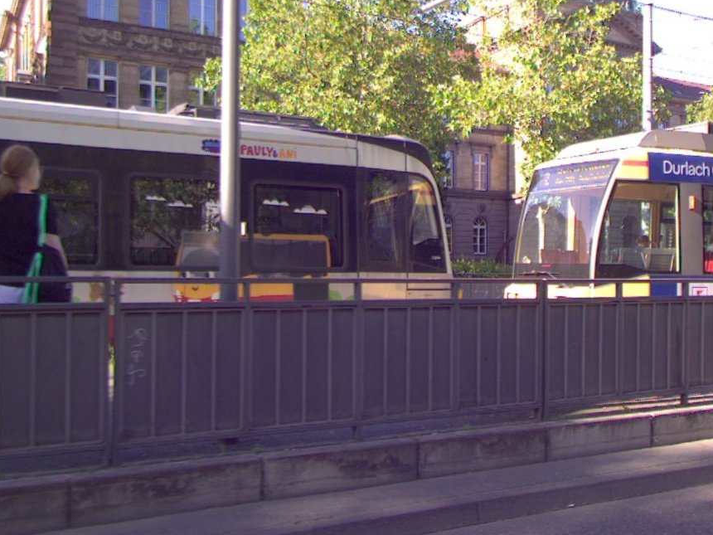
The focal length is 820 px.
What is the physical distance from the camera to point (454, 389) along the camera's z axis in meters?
5.28

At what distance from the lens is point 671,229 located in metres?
11.4

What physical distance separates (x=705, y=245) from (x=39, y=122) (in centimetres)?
968

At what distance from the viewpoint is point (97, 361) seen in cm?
429

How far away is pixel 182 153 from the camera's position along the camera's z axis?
11366 mm

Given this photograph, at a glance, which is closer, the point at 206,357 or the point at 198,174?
the point at 206,357

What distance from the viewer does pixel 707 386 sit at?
633 centimetres

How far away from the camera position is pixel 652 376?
6086 millimetres

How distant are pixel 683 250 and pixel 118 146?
26.1 ft

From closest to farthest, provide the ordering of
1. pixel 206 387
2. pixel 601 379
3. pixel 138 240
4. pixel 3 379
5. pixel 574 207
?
pixel 3 379 < pixel 206 387 < pixel 601 379 < pixel 138 240 < pixel 574 207

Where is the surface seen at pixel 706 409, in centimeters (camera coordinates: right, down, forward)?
(269, 105, 611)

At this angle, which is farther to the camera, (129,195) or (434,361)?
(129,195)

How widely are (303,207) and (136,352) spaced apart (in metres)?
10.5

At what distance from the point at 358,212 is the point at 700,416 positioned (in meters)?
7.21

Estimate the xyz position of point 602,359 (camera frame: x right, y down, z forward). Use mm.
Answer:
(1792, 645, 5840)

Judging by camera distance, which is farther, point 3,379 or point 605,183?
point 605,183

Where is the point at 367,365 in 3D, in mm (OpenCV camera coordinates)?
(75, 576, 5019)

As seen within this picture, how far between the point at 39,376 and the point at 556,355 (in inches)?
130

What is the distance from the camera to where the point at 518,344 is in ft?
18.2

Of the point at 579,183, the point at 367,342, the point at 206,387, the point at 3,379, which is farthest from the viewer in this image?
the point at 579,183

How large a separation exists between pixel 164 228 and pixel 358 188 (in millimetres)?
2928

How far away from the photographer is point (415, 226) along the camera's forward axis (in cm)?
1309

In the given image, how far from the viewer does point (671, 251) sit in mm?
11532
